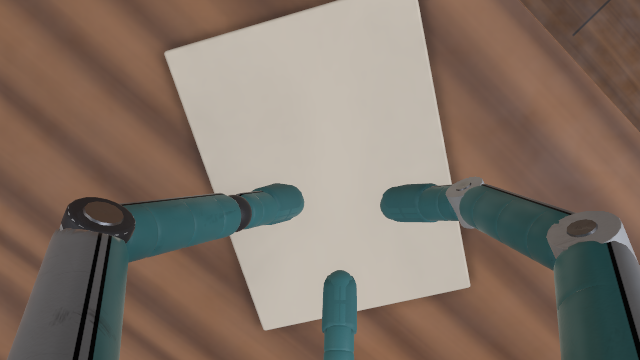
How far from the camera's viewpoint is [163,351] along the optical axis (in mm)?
305

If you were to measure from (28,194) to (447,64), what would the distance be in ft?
0.945

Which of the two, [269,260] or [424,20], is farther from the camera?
[269,260]

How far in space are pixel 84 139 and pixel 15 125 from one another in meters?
0.045

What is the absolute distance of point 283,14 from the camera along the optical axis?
0.767 feet

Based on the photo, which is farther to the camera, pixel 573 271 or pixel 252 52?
pixel 252 52

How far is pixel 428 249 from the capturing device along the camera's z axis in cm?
26.5

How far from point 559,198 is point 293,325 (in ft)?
0.668

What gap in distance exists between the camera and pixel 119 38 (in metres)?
0.240

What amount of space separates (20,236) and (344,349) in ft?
0.830

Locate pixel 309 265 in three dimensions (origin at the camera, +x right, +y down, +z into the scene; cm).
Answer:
(-0.7, 5.8, 27.1)

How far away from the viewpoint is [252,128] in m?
0.246

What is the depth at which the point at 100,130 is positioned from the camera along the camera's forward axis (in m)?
0.257

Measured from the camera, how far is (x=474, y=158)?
255 mm

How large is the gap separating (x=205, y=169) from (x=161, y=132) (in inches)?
1.42

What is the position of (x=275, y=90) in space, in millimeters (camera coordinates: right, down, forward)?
(-27, -54, 239)

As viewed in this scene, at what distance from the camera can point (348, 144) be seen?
24.7cm

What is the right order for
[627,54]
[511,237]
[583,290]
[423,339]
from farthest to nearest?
[627,54], [423,339], [511,237], [583,290]

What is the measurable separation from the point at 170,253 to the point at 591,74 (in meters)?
1.165

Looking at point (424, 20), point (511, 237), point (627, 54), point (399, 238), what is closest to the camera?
point (511, 237)

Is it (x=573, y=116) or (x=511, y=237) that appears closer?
(x=511, y=237)

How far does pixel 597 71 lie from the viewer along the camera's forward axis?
3.416 ft

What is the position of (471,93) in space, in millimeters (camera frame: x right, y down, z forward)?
(93, -53, 243)
